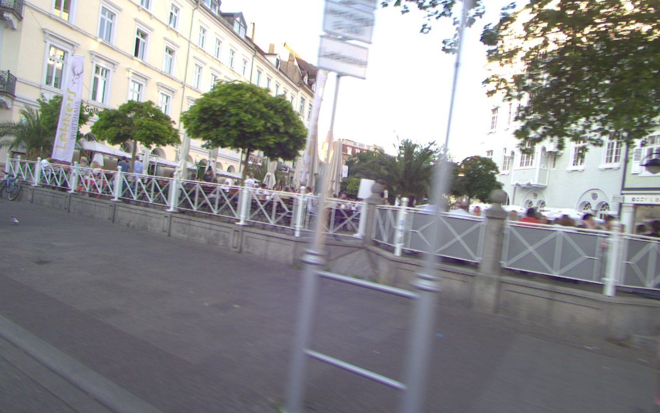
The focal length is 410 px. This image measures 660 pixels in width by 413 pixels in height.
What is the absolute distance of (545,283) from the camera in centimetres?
695

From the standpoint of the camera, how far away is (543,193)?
2990 cm

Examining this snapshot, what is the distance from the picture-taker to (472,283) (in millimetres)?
6373

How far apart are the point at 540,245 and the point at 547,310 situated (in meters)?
0.92

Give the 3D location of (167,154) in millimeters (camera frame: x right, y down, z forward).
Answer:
(-12721, -3942, 32297)

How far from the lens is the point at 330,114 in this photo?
9.18 ft

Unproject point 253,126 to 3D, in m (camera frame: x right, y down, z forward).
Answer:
(-1.75, -1.77, 9.45)

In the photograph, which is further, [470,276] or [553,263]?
[470,276]

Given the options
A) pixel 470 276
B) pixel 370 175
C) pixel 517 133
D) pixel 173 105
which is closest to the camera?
pixel 470 276

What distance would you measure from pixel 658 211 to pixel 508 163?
12782mm

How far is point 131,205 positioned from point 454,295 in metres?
11.0

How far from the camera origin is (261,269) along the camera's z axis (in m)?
7.66

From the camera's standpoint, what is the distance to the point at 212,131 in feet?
32.7

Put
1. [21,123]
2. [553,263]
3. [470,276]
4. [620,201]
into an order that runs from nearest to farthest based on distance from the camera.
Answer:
1. [553,263]
2. [470,276]
3. [21,123]
4. [620,201]

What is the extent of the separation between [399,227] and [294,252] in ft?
7.29

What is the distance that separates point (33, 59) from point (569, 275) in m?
26.2

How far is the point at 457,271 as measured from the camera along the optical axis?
6.47 metres

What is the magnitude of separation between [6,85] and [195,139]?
16.0 metres

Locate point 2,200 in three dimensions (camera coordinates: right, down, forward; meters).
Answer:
(-11.41, -0.21, 14.45)

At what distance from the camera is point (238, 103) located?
9.64m

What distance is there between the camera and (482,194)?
599 inches

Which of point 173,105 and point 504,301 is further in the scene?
point 173,105
